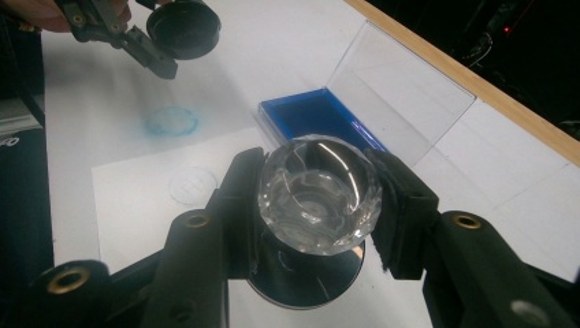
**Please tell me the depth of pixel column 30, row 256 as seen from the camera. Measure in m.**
Around 0.207 m

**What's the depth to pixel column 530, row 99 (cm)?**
Around 161.6 cm

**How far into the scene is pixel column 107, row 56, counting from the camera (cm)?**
Around 35.0 cm

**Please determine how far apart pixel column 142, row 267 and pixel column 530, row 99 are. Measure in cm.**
Around 209.6 cm

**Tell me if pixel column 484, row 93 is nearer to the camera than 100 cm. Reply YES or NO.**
YES

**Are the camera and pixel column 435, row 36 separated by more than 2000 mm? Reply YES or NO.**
NO

